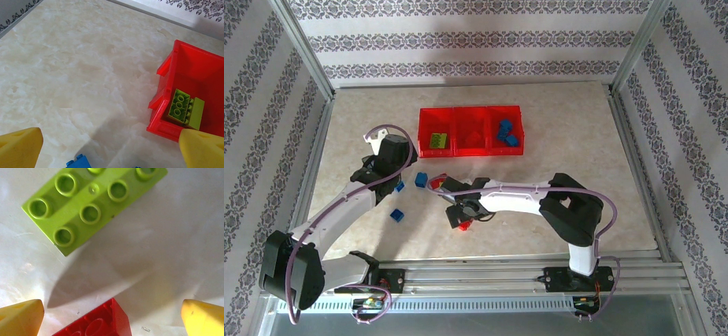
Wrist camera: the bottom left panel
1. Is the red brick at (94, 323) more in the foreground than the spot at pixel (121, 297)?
Yep
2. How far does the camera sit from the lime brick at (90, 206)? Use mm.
I'd estimate 62 millimeters.
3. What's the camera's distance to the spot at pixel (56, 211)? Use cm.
Estimated at 6.5 centimeters.
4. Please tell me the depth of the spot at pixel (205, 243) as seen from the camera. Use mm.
89 millimeters from the camera.
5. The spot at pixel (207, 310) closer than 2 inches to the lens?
Nope
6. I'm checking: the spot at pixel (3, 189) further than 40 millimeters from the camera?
Yep
